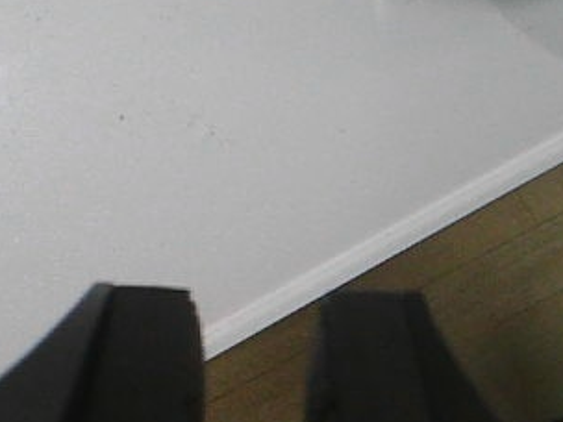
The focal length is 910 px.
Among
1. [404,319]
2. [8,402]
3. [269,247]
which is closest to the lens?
[8,402]

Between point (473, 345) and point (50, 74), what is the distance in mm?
886

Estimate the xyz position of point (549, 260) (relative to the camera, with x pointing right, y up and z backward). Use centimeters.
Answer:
(34.5, -6.2, -119.1)

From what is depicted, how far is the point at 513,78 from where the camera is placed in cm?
36.0

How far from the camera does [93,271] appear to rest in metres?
0.328

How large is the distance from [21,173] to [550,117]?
0.204 m

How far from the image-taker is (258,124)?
0.350 metres

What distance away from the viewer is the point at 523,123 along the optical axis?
1.160ft

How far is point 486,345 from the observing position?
1.149 m

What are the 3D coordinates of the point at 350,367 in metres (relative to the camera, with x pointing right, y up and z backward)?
(0.007, -0.016, -0.097)

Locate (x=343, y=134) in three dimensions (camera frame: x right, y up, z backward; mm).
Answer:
(24, 30, -349)

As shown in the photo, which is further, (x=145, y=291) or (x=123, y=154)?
(x=123, y=154)

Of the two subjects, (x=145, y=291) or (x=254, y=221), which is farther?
(x=254, y=221)

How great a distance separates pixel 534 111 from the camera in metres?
0.355

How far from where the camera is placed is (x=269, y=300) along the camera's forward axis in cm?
32.7

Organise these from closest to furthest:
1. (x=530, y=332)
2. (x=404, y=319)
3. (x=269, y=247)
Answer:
(x=404, y=319)
(x=269, y=247)
(x=530, y=332)

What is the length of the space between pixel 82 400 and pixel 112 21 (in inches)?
11.60

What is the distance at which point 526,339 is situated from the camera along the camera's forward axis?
1.154 m

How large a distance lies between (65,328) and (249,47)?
0.896 ft

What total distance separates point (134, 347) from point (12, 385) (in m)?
0.015

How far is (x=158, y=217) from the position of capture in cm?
33.6

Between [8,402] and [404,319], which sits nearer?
[8,402]

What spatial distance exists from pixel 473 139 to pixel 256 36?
0.095 meters
